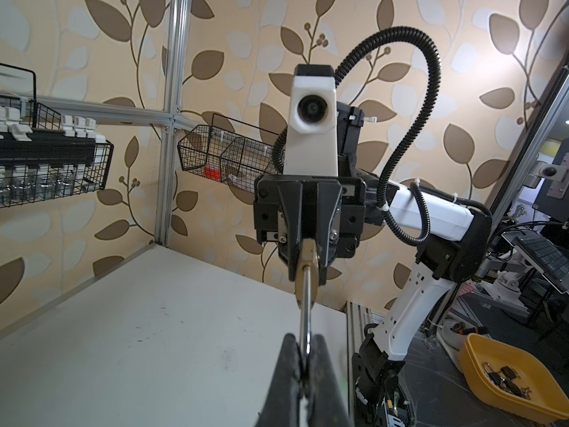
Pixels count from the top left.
### Pixel (424,222) vs pixel (65,283): is the first one farther from the camera?
no

### Please determine whether pixel (566,43) is closer to the camera than pixel (366,45).
no

### Does pixel (302,285) lie farther from the camera than pixel (264,211)?
no

### Pixel (230,289): less than 100 cm from camera?
yes

